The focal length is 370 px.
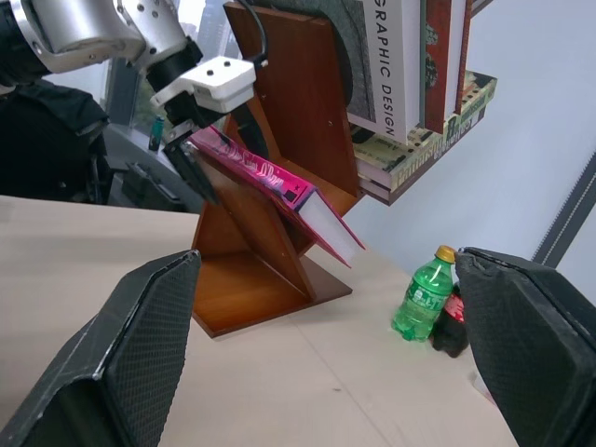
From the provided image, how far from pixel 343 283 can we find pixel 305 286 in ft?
0.417

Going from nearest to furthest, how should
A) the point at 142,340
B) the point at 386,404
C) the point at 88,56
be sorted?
the point at 142,340 < the point at 88,56 < the point at 386,404

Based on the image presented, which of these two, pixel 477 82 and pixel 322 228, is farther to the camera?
pixel 477 82

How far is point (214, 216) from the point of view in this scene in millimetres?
538

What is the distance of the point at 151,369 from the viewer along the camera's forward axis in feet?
0.230

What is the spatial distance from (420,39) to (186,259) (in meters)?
0.310

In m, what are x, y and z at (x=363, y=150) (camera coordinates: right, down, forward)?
(0.089, -0.091, 0.464)

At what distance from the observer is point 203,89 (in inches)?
11.69

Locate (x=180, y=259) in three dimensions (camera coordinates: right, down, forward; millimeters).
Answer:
(-27, 9, 89)

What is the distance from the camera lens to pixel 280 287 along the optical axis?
558 millimetres

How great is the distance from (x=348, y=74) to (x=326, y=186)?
18.6 cm

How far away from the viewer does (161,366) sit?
2.94 inches

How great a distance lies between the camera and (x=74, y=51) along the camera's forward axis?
11.14 inches

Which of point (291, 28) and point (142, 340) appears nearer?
point (142, 340)

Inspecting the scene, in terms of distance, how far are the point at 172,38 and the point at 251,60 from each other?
0.071m

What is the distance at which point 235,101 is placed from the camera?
0.306m

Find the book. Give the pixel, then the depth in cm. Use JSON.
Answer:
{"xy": [280, 186], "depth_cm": 34.4}

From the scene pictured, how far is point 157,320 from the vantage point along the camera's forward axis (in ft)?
0.242
